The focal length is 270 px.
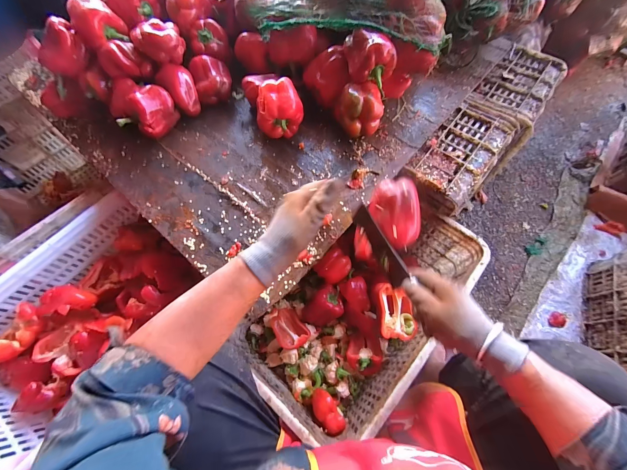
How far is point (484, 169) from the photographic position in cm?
60.7

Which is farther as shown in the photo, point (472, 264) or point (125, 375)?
point (472, 264)

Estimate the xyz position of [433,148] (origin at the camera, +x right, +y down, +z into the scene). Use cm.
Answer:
(27.7, -19.9, 61.6)

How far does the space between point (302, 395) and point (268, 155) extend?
0.547m

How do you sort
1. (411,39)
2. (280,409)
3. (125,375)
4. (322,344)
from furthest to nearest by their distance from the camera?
(322,344) > (411,39) > (280,409) > (125,375)

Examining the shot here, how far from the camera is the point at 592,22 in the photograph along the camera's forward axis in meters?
1.050

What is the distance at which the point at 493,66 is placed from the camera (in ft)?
2.341

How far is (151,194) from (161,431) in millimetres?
469

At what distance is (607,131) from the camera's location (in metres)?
1.086

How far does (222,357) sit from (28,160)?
1085mm

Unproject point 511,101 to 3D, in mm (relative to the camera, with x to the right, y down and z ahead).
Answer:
(513, -345, 690)

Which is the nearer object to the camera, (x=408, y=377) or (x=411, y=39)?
(x=408, y=377)

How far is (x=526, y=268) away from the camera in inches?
33.29

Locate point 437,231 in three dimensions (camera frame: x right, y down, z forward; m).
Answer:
(0.300, -0.009, 0.645)

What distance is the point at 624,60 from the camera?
1242 mm

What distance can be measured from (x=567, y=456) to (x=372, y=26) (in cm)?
68.0

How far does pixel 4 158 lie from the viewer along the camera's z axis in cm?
86.1

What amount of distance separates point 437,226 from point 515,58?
56.7cm

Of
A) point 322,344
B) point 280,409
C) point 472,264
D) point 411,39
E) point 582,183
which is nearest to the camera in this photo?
point 280,409

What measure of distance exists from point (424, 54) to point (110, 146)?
704 mm

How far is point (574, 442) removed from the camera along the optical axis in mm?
260

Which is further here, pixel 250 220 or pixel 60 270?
pixel 60 270

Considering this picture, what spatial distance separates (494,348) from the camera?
303mm
